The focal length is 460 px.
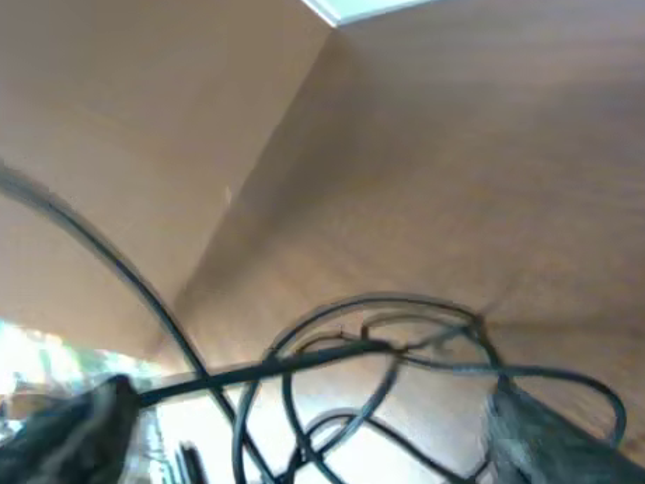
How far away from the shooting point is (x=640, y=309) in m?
0.292

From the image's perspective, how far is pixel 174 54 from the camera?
82.5cm

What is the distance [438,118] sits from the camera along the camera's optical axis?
53.7cm

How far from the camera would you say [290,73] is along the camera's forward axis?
0.936m

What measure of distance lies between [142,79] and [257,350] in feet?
1.757

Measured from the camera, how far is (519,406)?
0.269ft

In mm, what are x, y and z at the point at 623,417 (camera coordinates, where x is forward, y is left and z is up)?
(273, -180, -105)

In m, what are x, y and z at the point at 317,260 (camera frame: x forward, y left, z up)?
(0.603, 0.007, -0.024)

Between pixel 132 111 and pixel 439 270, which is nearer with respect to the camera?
pixel 439 270

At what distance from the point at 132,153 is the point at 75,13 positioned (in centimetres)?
24.3

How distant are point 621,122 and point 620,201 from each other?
0.070 metres

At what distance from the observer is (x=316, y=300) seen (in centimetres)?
56.9

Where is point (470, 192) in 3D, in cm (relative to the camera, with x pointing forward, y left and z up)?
(44.7, -14.4, 4.8)

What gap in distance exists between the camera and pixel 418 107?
0.575 metres

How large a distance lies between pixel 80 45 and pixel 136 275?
0.429 m

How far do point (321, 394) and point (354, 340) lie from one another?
73 mm

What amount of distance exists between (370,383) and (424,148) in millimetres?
272

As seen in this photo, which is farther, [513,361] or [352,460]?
[352,460]

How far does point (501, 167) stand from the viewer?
0.430 m

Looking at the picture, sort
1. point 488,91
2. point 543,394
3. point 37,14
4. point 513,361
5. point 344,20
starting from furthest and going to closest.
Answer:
point 344,20, point 37,14, point 488,91, point 513,361, point 543,394

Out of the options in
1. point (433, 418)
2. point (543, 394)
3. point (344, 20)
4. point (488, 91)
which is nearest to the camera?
point (543, 394)

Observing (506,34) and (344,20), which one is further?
(344,20)

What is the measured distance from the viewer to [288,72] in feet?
3.058
